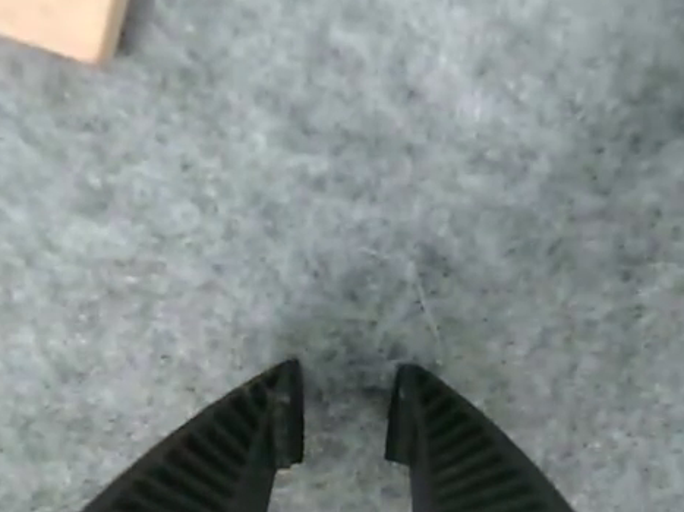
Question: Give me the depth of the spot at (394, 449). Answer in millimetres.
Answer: Somewhere near 110 mm.

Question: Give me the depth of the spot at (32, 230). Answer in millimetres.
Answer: Somewhere near 112 mm.

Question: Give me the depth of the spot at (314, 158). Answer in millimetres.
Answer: Somewhere near 111 mm.

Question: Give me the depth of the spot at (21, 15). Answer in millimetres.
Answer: Somewhere near 97 mm.

